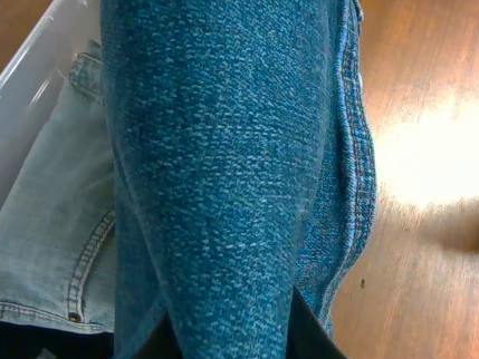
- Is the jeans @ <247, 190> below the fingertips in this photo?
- No.
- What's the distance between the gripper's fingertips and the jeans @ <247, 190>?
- Approximately 36 mm.
